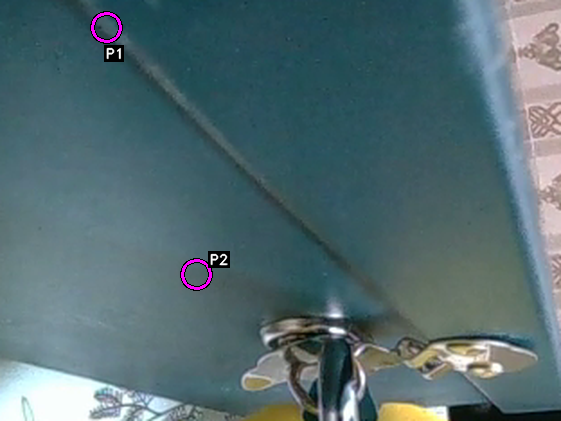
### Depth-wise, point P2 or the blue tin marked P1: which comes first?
blue tin marked P1

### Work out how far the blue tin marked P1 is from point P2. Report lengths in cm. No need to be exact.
4

